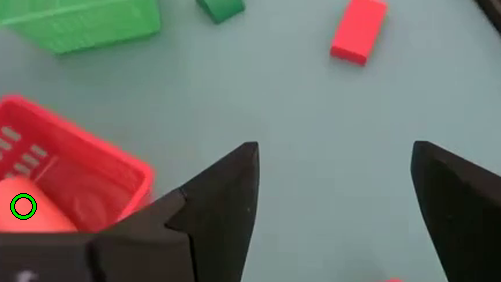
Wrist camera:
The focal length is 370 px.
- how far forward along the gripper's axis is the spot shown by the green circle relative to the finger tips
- 8 centimetres.
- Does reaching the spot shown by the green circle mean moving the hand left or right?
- Left.
